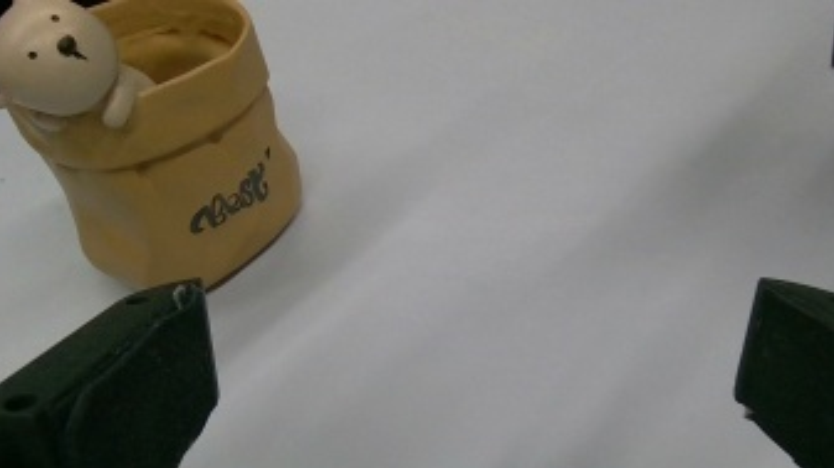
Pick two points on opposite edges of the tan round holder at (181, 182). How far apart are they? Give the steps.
Physical span ≈ 7.0 cm
Opposite edges: (67, 193), (266, 87)
Apparent span = √((266 − 67)² + (193 − 87)²) = 225 px
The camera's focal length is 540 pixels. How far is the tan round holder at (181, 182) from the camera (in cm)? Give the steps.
Distance = focal length × physical span / apparent span = 540 × 7.0 / 225 = 16.8 cm
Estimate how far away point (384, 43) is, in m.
0.309
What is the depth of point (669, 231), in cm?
21.6
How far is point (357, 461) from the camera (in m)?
0.162
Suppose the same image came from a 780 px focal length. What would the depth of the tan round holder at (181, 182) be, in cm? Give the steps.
Distance = focal length × physical span / apparent span = 780 × 7.0 / 225 = 24.3 cm
